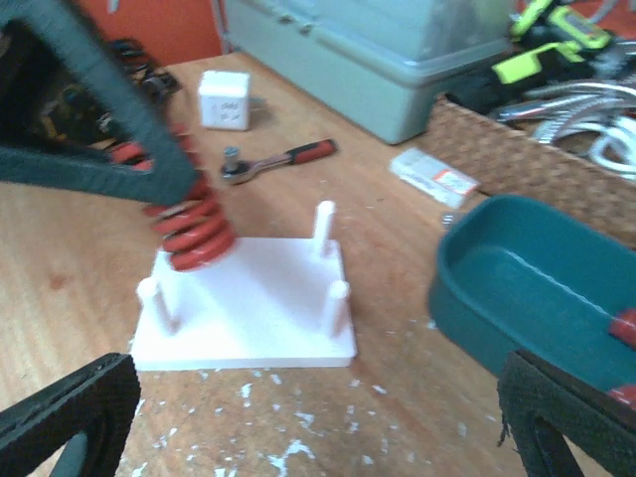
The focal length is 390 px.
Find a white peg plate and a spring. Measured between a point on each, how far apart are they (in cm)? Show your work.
White peg plate: pixel (253, 322), depth ≈ 29.4 cm
Spring: pixel (191, 227), depth ≈ 14.1 cm
Offset in the image plane ≈ 6.9 cm
Depth offset = 29.4 − 14.1 = 15.3 cm
Straight-line distance = √(offset in the image plane² + depth offset²) = √(6.9² + 15.3²) = 16.8 cm
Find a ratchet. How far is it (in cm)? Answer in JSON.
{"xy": [277, 159], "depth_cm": 45.3}
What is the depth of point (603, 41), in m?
0.441
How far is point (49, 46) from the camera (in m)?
0.136
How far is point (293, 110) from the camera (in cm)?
56.0
